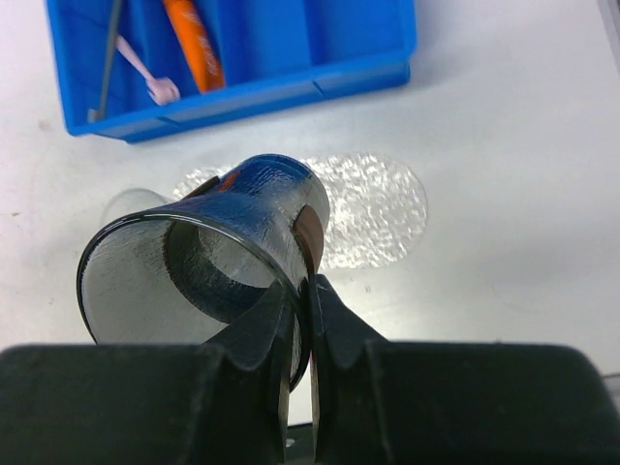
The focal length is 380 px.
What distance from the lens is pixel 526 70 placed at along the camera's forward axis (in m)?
0.346

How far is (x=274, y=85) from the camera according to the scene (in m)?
0.322

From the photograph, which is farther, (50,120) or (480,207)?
(50,120)

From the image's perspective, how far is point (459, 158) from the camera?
366 mm

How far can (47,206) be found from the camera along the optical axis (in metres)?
0.501

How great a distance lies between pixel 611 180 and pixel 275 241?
1.167 feet

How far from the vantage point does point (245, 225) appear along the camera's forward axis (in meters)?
0.116

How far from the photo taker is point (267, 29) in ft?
1.316

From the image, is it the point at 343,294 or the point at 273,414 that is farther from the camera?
the point at 343,294

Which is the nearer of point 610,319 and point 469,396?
point 469,396

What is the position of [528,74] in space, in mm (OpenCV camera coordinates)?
(202, -144, 346)

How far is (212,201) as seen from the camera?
0.129 metres

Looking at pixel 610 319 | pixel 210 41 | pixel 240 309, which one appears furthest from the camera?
pixel 210 41

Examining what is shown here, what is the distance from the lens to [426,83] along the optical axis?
36.9 centimetres

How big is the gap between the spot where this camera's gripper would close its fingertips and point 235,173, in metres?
0.060

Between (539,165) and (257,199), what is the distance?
0.313 m

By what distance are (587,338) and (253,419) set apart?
404 mm

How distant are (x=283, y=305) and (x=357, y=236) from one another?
300mm

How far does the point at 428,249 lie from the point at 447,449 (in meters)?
0.369

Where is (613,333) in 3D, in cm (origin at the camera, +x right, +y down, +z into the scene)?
(27.9, 9.4, 34.4)

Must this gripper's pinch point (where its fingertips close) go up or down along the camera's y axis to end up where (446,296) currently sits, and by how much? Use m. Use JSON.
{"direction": "down", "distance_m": 0.047}

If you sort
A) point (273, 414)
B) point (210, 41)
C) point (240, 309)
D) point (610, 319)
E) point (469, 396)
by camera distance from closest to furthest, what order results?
point (469, 396)
point (273, 414)
point (240, 309)
point (610, 319)
point (210, 41)

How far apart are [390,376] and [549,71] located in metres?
0.407

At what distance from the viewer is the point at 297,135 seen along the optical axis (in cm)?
40.6

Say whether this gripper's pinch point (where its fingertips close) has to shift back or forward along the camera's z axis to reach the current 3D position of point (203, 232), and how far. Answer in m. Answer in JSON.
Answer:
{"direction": "forward", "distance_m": 0.029}

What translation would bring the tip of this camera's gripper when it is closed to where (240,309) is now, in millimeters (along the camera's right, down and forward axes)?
(-29, 18, 29)

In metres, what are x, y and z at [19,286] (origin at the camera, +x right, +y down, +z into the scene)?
(-0.401, 0.077, 0.524)
